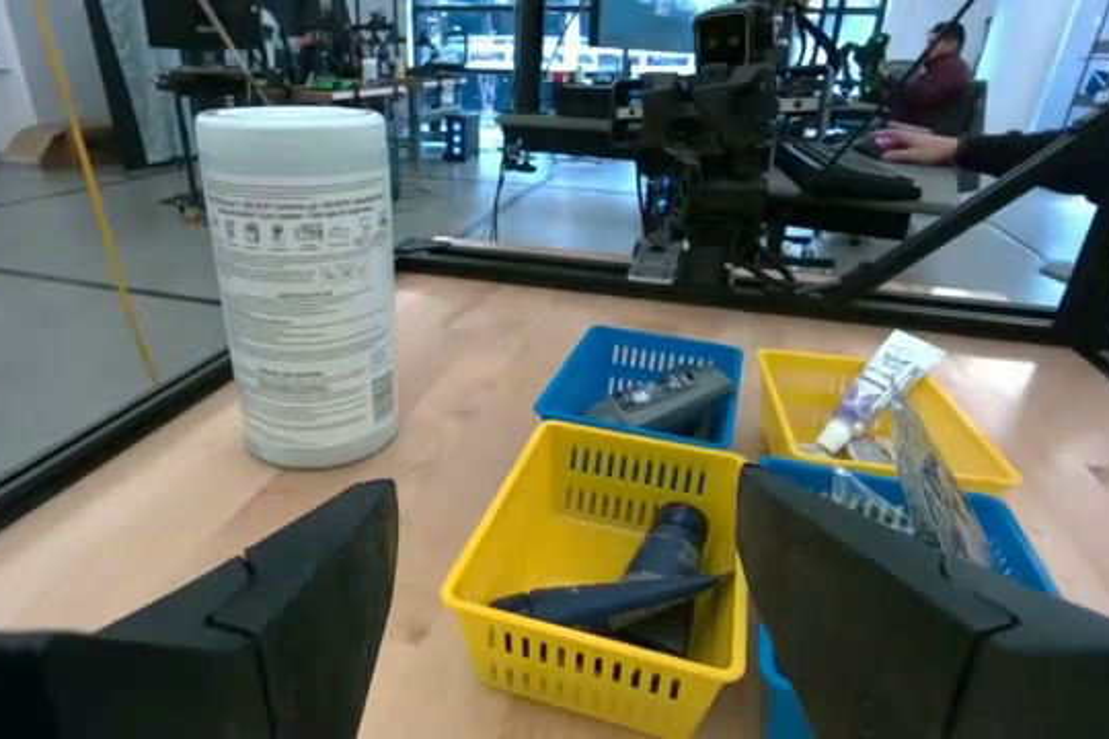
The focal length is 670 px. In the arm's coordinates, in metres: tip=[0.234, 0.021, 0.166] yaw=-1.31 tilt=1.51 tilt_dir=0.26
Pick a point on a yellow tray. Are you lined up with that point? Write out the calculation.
Yellow tray: at (594, 479)
Going straight down, the gripper lands: below the picture
Error right in the picture ≈ 0.047 m
Error up in the picture ≈ 0.227 m
Picture right, in the arm's axes = (cos(yaw), sin(yaw)) = (cos(-1.31), sin(-1.31)) = (0.258, -0.966)
Picture up, in the arm's axes = (-sin(yaw), cos(yaw)) = (0.966, 0.258)
Move = error right * picture right + error up * picture up = 0.047 * (0.258, -0.966) + 0.227 * (0.966, 0.258) = (0.231, 0.013) m
New position = tip + move = (0.234, 0.021) + (0.231, 0.013) = (0.465, 0.034) m
Distance to move = sqrt(0.231^2 + 0.013^2) = 0.231 m
Lined up (within 0.02 m)? 0.231 >= 0.02, so no
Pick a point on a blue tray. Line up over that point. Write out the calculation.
Blue tray: at (623, 358)
Going straight down, the gripper lands: below the picture
Error right in the picture ≈ 0.086 m
Error up in the picture ≈ 0.378 m
Picture right, in the arm's axes = (cos(yaw), sin(yaw)) = (cos(-1.31), sin(-1.31)) = (0.258, -0.966)
Picture up, in the arm's axes = (-sin(yaw), cos(yaw)) = (0.966, 0.258)
Move = error right * picture right + error up * picture up = 0.086 * (0.258, -0.966) + 0.378 * (0.966, 0.258) = (0.387, 0.014) m
New position = tip + move = (0.234, 0.021) + (0.387, 0.014) = (0.621, 0.035) m
Distance to move = sqrt(0.387^2 + 0.014^2) = 0.387 m
Lined up before the move (within 0.02 m)? 0.387 >= 0.02, so no
